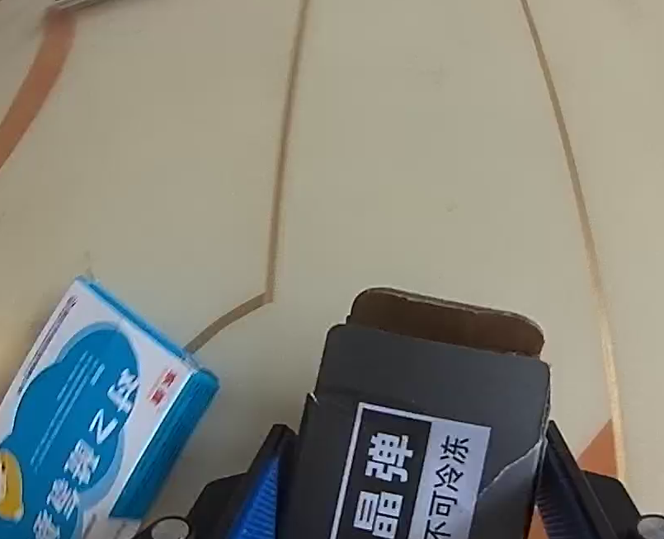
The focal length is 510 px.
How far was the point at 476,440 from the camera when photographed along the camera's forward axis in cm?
9.1

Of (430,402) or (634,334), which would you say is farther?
(634,334)

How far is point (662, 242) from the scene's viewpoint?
5.37 inches

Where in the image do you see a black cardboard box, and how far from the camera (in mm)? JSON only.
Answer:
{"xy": [411, 508], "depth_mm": 87}

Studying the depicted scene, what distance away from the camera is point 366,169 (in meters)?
0.170

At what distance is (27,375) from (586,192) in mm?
192

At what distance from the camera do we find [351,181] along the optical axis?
169mm

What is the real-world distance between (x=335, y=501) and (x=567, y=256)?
10.1 cm

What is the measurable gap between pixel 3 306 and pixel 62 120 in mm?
99

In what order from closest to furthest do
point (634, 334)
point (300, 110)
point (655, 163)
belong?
point (634, 334) < point (655, 163) < point (300, 110)

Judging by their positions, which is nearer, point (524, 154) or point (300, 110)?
point (524, 154)

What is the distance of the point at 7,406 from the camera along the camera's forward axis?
13.9 cm

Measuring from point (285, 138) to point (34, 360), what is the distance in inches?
4.64

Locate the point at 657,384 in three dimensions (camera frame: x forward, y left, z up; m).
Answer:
(0.120, -0.092, -0.032)

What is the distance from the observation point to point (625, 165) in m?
0.151

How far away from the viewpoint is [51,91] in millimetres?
242

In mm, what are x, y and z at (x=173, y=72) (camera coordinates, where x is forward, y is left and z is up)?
(217, 76, 92)

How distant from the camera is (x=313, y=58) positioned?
200 millimetres
